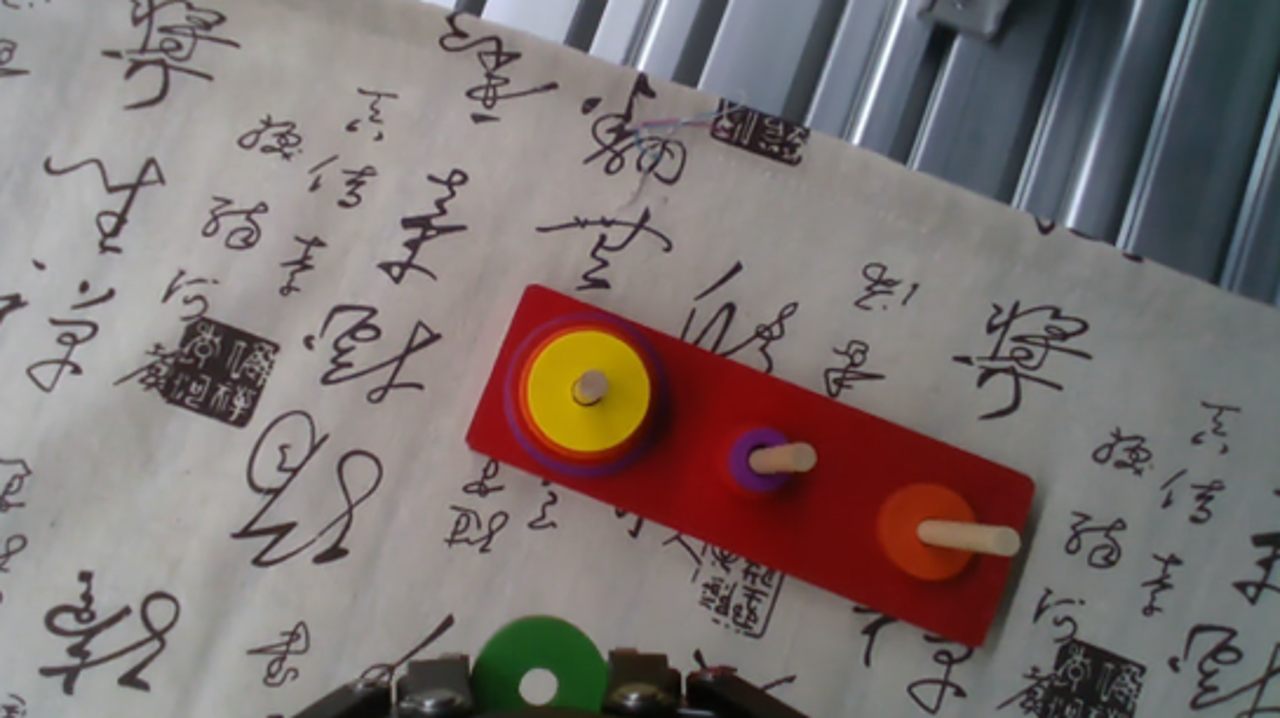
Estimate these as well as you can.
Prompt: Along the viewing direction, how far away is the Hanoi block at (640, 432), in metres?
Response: Roughly 0.318 m.

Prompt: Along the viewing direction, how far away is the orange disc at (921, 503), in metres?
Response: Roughly 0.337 m.

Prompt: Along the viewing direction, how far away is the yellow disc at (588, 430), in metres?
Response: Roughly 0.314 m.

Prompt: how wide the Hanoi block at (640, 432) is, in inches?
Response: Roughly 2.2 in.

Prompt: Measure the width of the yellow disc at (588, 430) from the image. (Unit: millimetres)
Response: Roughly 36 mm.

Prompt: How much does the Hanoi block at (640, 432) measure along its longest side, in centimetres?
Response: Roughly 17.7 cm.

